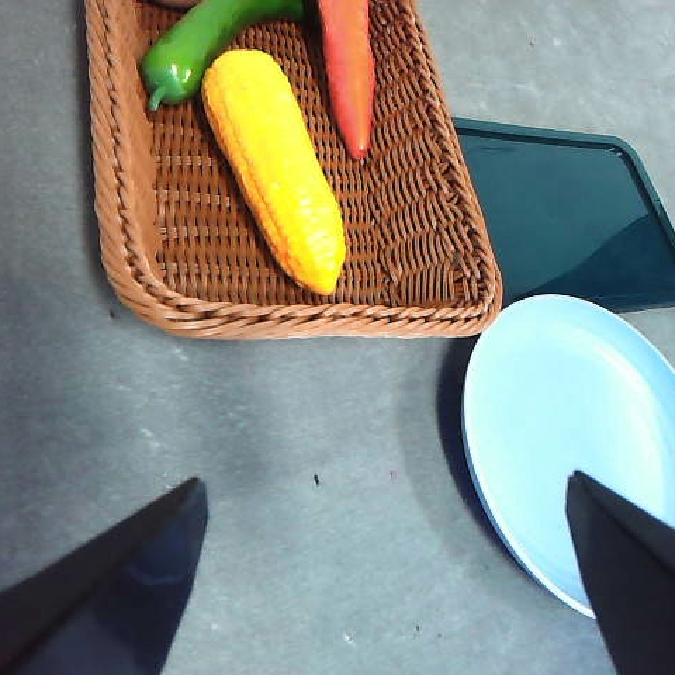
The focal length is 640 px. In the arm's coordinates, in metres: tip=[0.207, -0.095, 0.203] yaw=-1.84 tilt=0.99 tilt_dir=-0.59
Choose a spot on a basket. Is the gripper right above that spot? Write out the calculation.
Basket: at (127, 239)
Spot straight below the gripper: (199, 628)
Offset right in the picture: about -0.063 m
Offset up in the picture: about 0.128 m
Picture right, in the arm's axes = (cos(yaw), sin(yaw)) = (cos(-1.84), sin(-1.84)) = (-0.266, -0.964)
Picture up, in the arm's axes = (-sin(yaw), cos(yaw)) = (0.964, -0.266)
Move = offset right * picture right + offset up * picture up = -0.063 * (-0.266, -0.964) + 0.128 * (0.964, -0.266) = (0.140, 0.027) m
New position = tip + move = (0.207, -0.095) + (0.140, 0.027) = (0.347, -0.068) m
Distance to move = sqrt(0.140^2 + 0.027^2) = 0.143 m
Lined up (within 0.02 m)? 0.143 >= 0.02, so no
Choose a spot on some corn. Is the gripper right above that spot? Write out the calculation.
Corn: at (276, 169)
Spot straight below the gripper: (199, 628)
Offset right in the picture: about -0.007 m (measured parallel to the ground, though from here the point appears right of the landing spot)
Offset up in the picture: about 0.198 m
Picture right, in the arm's axes = (cos(yaw), sin(yaw)) = (cos(-1.84), sin(-1.84)) = (-0.266, -0.964)
Picture up, in the arm's axes = (-sin(yaw), cos(yaw)) = (0.964, -0.266)
Move = offset right * picture right + offset up * picture up = -0.007 * (-0.266, -0.964) + 0.198 * (0.964, -0.266) = (0.193, -0.046) m
New position = tip + move = (0.207, -0.095) + (0.193, -0.046) = (0.400, -0.141) m
Distance to move = sqrt(0.193^2 + (-0.046)^2) = 0.198 m
Lined up (within 0.02 m)? 0.198 >= 0.02, so no
